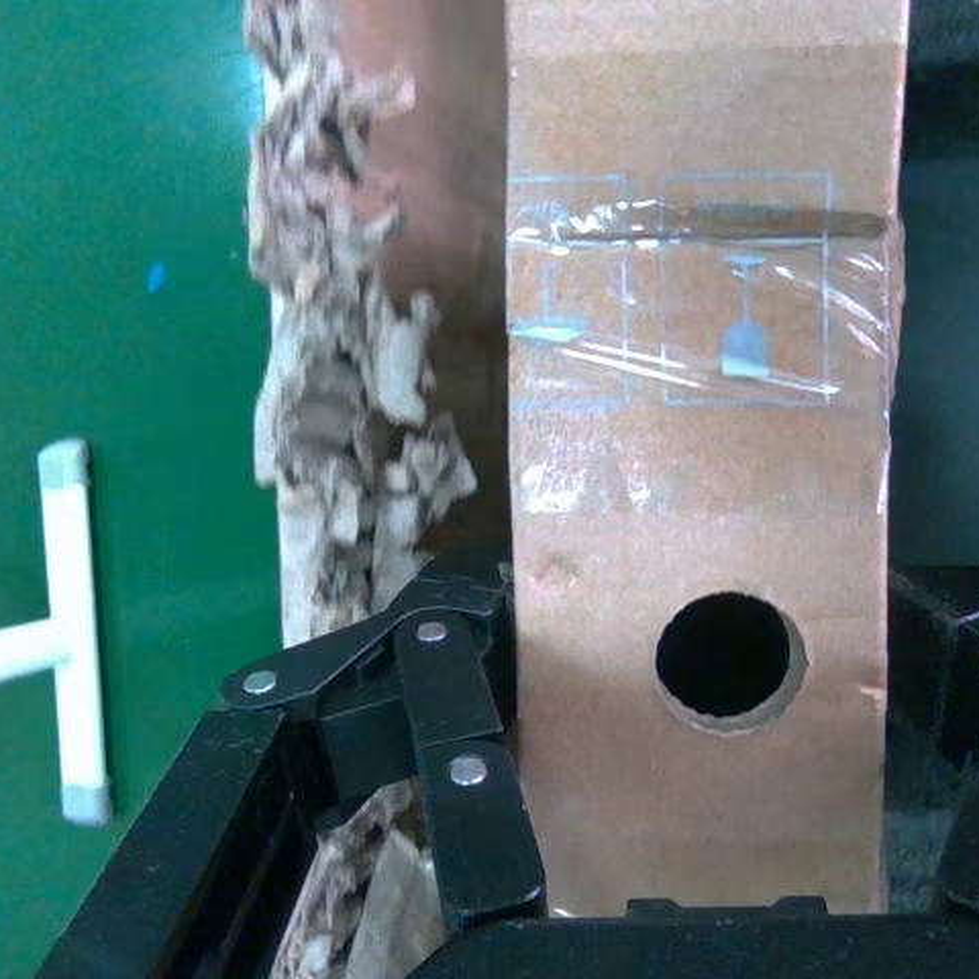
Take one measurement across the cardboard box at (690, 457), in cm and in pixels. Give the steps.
Real size ≈ 5.5 cm
Opposite edges: (510, 457), (886, 457)
Size in pixels = 886 - 510 = 376 px
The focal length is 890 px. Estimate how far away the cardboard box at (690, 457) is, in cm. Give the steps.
Depth = focal length · real size / size in pixels = 890 · 5.5 / 376 = 13.0 cm
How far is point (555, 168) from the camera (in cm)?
13.0
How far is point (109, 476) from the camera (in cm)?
40.7
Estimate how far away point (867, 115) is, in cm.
12.4
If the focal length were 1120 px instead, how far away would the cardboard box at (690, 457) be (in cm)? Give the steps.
Depth = focal length · real size / size in pixels = 1120 · 5.5 / 376 = 16.4 cm
